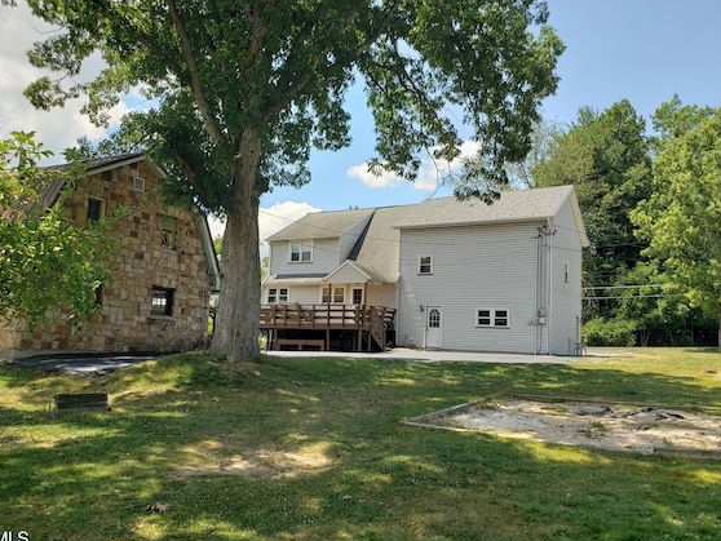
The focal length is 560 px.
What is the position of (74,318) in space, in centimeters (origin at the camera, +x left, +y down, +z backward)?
(291, 48, -565)

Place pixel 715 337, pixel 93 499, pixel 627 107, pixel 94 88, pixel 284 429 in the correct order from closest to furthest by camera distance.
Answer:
pixel 93 499 < pixel 284 429 < pixel 94 88 < pixel 715 337 < pixel 627 107

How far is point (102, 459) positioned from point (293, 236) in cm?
2732

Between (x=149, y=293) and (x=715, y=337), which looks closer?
(x=149, y=293)

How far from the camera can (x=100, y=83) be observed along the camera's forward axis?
1611 cm

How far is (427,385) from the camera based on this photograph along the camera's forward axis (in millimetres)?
13360

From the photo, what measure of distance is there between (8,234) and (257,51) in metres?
8.84

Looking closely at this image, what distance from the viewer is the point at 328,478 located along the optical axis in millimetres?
5371

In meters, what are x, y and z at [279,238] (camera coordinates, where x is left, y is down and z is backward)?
(4.82, -1.93, -33.21)

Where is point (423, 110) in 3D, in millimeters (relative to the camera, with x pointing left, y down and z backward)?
(-1924, -4936, -17132)

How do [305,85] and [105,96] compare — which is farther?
[105,96]

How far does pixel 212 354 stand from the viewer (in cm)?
1275

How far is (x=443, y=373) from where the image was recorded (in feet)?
52.3

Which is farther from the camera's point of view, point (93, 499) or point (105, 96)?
point (105, 96)

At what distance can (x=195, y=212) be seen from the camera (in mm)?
13337

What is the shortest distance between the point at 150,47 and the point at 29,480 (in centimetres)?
1049

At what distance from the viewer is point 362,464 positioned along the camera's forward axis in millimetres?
5857

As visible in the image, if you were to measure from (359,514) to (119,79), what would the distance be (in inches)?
616

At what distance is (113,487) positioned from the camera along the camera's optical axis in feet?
16.3

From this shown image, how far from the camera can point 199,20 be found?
12409 millimetres

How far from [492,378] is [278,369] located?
5.81 m

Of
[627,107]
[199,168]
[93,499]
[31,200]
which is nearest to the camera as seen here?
[93,499]

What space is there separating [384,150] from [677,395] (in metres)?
10.8
